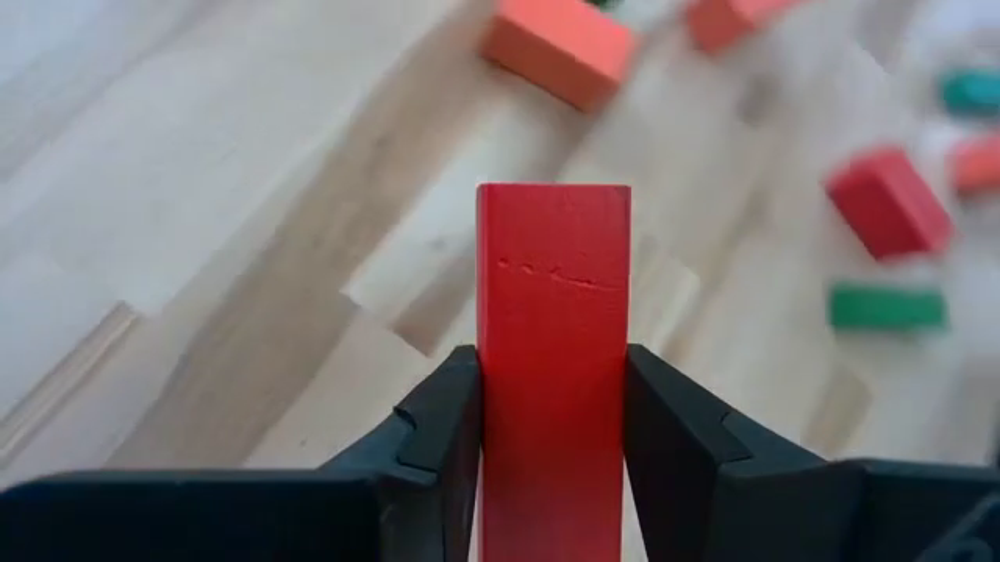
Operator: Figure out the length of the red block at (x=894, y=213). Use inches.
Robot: 2.5 in.
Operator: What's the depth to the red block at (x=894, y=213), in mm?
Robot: 273 mm.
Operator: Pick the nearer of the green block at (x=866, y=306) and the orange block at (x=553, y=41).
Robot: The orange block.
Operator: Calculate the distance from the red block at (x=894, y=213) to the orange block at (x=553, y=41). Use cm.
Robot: 21.1 cm.
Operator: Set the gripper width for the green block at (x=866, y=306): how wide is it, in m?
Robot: 0.024 m.
